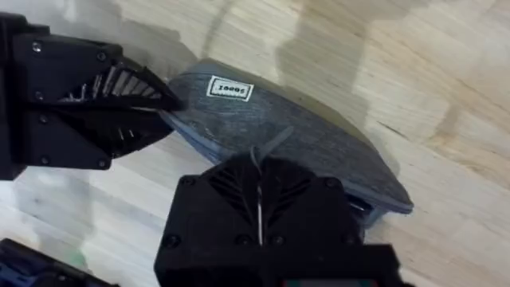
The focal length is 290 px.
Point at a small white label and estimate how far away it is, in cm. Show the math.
Pixel: (227, 88)
Endpoints: (209, 85), (250, 95)
Size in pixels = sqrt((250 - 209)^2 + (95 - 85)^2) = 42 px
Physical size: about 3.5 cm
Distance = focal length * physical size / size in pixels = 290 * 3.5 / 42 = 24.2 cm
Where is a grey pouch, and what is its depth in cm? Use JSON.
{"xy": [236, 118], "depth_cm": 23.4}
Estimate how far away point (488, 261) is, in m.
0.326
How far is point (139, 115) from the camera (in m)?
0.215
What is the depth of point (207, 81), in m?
0.246
